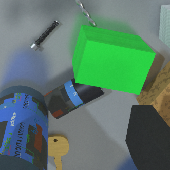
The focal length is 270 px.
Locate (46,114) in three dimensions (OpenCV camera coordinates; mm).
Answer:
(-36, 27, 252)

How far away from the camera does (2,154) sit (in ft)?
0.572

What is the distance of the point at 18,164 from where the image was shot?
171 mm

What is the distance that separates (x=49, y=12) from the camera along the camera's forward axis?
232 mm

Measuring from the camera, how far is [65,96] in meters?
0.244

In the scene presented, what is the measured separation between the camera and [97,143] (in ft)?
0.991

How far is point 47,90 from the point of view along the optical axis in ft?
0.874

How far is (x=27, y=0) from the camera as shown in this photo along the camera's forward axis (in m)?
0.225

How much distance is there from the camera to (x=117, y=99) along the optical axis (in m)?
0.279

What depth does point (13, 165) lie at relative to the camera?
168mm
